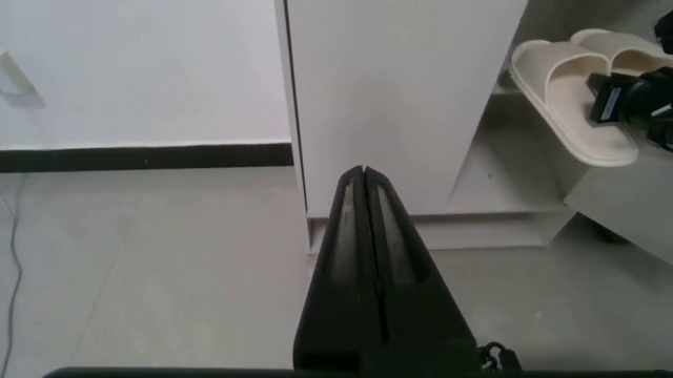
Query: Looking at this photo, what's the depth of point <483, 193>, in inches? Reply in plain English.
Result: The camera's distance to point <483, 193> comes out to 22.8 inches.
Query: Of the floor @ <158, 261> and point <552, 104>, which sits deeper in the scene? Reply in plain English.
Result: Of the floor @ <158, 261> and point <552, 104>, the camera is farther from the floor @ <158, 261>.
Query: Estimate depth: point <213, 64>. I need it in inches. Reply in plain English.
Result: Looking through the camera, point <213, 64> is about 23.6 inches away.
Query: Depth comparison between point <382, 146> and point <187, 350>: which is farther? Reply in plain English.
Result: In terms of distance to the camera, between point <382, 146> and point <187, 350> the larger belongs to point <187, 350>.
Query: how far away is point <454, 190> from the camera in this shot
I need it in inches. Reply in plain English.
Result: The range from the camera to point <454, 190> is 22.8 inches.
